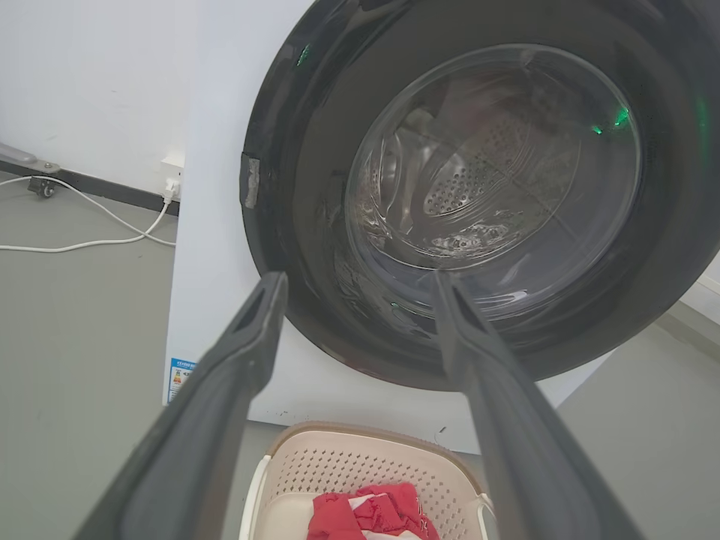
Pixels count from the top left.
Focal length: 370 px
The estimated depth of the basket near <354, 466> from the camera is 55 cm.
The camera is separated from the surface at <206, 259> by 42 cm.
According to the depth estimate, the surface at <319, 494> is 57 cm from the camera.
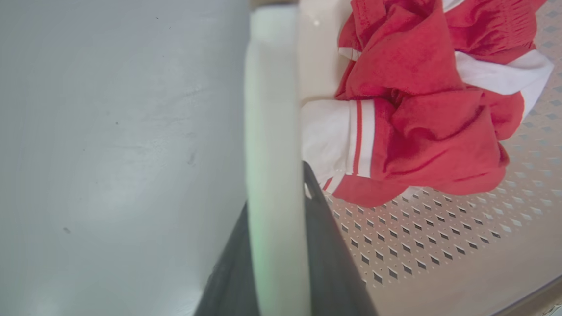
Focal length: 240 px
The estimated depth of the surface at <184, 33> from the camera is 33 cm.
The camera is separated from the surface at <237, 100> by 38 cm.
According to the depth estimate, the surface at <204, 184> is 37 cm from the camera.
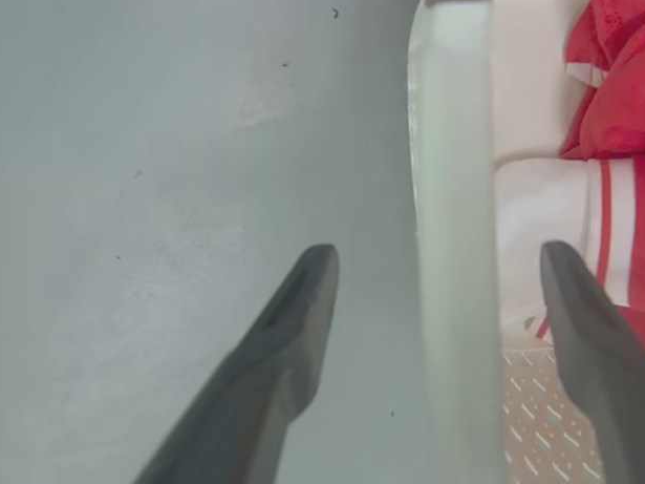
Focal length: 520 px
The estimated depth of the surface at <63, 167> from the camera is 26 cm.
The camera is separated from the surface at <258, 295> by 27 cm.
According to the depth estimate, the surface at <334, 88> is 24 cm from the camera.
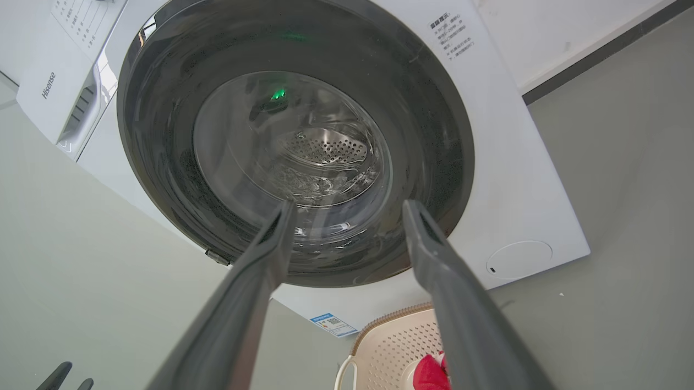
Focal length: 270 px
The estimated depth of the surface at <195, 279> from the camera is 113 cm.
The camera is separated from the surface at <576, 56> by 80 cm.
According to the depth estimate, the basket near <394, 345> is 58 cm from the camera.
